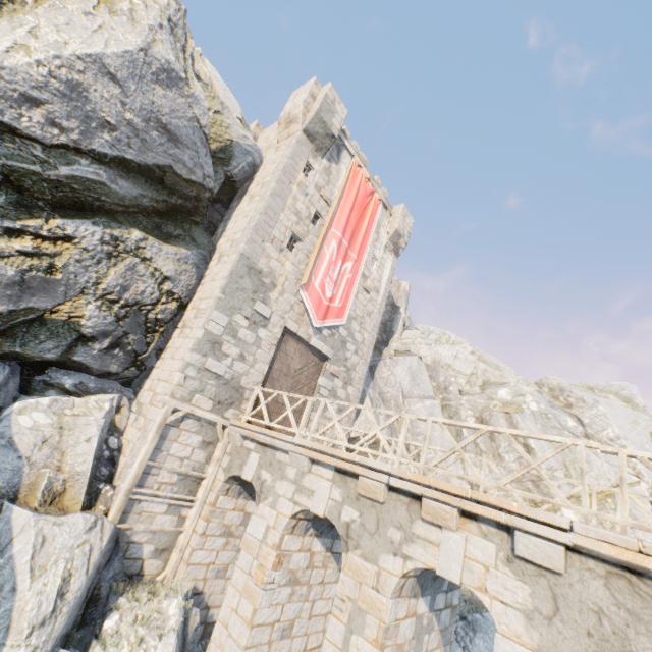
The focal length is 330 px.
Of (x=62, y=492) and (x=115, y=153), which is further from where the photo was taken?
(x=115, y=153)

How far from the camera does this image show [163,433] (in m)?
9.32

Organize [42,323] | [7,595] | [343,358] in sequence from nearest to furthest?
[7,595] → [42,323] → [343,358]

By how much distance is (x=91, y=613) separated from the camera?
24.4 feet

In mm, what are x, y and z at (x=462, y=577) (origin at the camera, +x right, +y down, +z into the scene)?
(2286, 4222, 5480)

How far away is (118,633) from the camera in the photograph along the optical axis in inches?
281

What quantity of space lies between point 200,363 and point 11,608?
611 centimetres

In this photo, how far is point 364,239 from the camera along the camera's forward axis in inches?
668

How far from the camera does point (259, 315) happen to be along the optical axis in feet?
39.2

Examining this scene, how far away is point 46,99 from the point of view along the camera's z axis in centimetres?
720

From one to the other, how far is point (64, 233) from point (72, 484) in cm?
609

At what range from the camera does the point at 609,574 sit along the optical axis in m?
4.54

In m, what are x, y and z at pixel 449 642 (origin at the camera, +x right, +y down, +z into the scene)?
(3.03, 7.73, 7.97)

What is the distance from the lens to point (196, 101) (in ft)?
36.5

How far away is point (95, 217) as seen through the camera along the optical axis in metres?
8.88

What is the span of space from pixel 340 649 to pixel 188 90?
15.4m

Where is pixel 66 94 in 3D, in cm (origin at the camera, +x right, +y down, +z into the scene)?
(-600, -536, 754)

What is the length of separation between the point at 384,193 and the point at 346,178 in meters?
3.71

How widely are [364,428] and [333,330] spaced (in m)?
5.55

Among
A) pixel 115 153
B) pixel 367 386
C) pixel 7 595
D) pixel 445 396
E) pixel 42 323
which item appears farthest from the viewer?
pixel 445 396

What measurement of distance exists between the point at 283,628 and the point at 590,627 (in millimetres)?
6655

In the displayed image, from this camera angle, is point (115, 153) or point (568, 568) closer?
point (568, 568)

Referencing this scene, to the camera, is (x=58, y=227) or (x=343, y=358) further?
(x=343, y=358)
